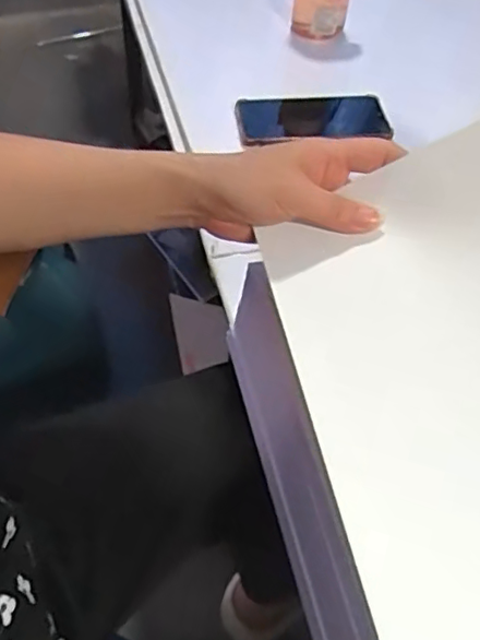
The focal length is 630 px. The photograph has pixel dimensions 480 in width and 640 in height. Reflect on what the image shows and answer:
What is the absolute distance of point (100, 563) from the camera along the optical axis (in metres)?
0.509

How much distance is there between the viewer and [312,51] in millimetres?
822

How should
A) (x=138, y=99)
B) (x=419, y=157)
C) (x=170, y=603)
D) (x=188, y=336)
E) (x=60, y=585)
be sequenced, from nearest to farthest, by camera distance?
(x=419, y=157), (x=60, y=585), (x=170, y=603), (x=188, y=336), (x=138, y=99)

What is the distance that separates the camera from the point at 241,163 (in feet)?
1.302

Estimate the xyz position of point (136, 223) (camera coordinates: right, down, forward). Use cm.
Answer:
(-7.0, -6.6, 42.3)

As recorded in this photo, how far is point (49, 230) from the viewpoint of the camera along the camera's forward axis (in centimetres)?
42.5

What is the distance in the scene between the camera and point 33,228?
0.419 m

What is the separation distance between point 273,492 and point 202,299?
0.848 m

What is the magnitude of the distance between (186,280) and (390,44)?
2.196 feet

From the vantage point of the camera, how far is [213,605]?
0.957m

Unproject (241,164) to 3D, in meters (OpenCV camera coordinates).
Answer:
(0.001, -0.100, 0.396)

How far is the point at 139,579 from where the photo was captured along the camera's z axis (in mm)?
506

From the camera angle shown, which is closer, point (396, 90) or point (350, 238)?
point (350, 238)

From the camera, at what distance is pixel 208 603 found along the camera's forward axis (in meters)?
0.958

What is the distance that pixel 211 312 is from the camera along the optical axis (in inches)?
49.81

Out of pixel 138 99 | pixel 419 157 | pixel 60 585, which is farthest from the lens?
pixel 138 99

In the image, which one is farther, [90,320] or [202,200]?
[90,320]

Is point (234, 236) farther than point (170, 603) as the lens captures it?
No

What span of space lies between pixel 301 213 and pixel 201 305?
886 millimetres

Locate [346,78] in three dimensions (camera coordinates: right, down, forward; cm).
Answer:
(14.5, -32.8, 83.8)

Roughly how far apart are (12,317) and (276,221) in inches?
26.40

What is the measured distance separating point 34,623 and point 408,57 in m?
1.319

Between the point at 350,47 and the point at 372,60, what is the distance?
62.3 centimetres
